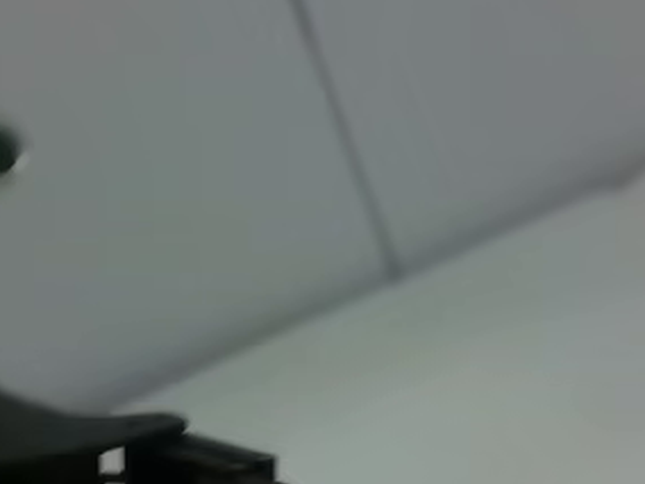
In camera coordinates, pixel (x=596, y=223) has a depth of 90.5 centimeters.
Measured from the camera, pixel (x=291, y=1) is 89.8 centimeters away.
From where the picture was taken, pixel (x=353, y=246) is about 94.6 centimeters away.
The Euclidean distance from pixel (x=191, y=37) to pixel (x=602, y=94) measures 29.6 centimeters.
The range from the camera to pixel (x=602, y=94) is 98.5 centimeters.
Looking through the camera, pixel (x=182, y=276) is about 90.9 centimeters away.
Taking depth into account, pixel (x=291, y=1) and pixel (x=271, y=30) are 2.3 centimeters apart.
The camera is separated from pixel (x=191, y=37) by 88.1 centimeters.
